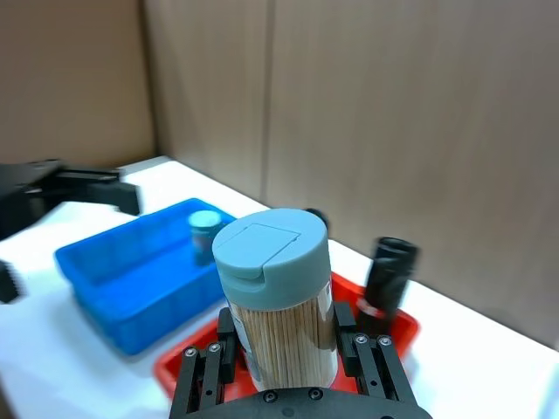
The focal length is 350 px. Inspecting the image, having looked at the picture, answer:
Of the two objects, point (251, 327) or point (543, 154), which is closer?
point (251, 327)

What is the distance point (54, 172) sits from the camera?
21.6 centimetres

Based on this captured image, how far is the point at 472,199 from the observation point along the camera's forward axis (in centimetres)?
45.8

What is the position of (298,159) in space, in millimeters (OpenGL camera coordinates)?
(37, 93, -635)

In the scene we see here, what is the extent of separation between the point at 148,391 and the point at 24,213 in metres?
0.266

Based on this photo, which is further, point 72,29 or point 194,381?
point 72,29

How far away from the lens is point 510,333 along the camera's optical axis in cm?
47.7

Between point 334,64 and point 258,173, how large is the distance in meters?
0.276

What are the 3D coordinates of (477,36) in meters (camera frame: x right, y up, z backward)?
(0.230, 0.201, -0.393)

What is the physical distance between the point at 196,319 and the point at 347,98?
392mm

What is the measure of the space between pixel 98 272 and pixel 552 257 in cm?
60.8

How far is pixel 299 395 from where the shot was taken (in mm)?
112

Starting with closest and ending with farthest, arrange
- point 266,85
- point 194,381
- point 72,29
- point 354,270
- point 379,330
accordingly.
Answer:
point 194,381
point 379,330
point 354,270
point 266,85
point 72,29

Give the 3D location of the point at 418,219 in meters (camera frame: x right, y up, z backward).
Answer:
(0.213, -0.015, -0.520)

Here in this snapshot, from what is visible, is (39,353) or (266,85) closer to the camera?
(39,353)

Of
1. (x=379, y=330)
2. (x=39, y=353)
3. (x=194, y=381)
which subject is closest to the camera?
(x=194, y=381)

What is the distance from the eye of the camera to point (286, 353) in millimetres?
134

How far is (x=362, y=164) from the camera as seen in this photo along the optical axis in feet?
1.812

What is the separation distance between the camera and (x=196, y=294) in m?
0.444

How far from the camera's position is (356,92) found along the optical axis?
514 mm

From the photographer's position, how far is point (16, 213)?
18.8 centimetres

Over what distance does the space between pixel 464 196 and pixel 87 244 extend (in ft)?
1.705

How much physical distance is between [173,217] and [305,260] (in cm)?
48.8
